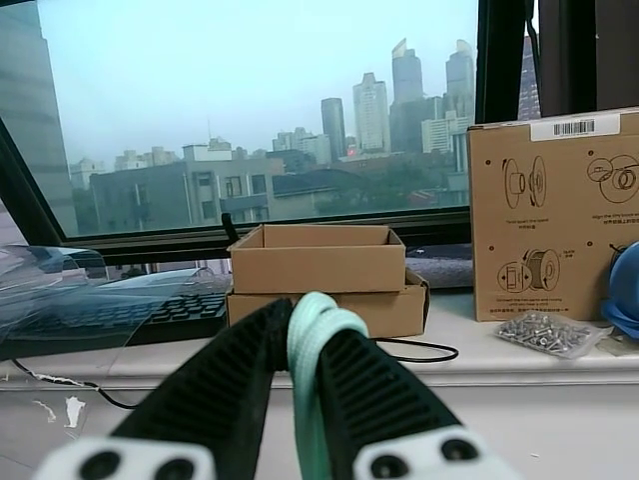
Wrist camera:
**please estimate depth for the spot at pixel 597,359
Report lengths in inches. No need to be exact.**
17 in

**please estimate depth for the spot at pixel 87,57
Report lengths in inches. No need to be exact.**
27 in

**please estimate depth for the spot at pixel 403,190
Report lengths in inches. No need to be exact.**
28 in

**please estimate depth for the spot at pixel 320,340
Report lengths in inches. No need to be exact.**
5 in

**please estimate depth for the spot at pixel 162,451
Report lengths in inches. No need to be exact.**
3 in

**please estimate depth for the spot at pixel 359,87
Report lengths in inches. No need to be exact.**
26 in

